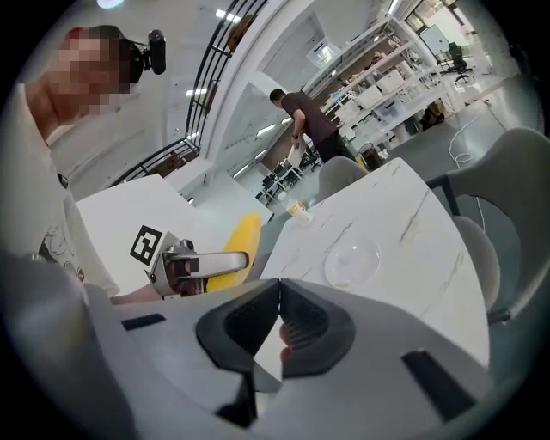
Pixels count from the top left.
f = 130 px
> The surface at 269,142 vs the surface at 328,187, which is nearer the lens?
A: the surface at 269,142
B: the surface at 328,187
B: the surface at 328,187
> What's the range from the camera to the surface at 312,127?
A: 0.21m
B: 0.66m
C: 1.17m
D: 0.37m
C: 1.17m
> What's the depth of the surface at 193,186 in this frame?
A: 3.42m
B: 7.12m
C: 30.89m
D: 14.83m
A: 3.42m
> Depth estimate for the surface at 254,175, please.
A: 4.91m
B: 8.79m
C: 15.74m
A: 4.91m
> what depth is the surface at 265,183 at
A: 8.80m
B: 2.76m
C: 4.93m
C: 4.93m
